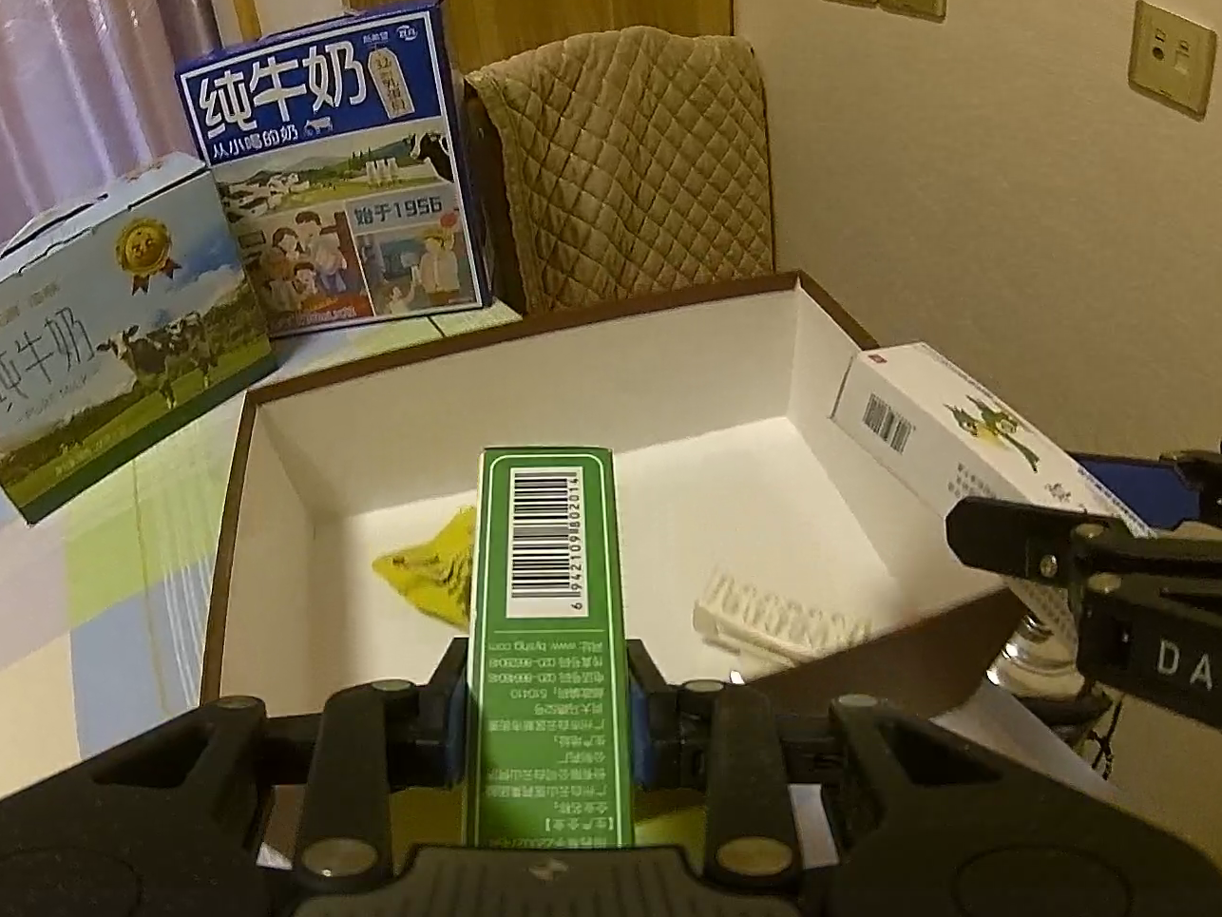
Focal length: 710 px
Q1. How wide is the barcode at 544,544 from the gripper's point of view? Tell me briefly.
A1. Roughly 15 mm.

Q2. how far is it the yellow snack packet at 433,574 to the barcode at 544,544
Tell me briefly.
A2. roughly 271 mm

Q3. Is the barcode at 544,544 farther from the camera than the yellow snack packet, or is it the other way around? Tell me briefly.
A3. The yellow snack packet, I'd say.

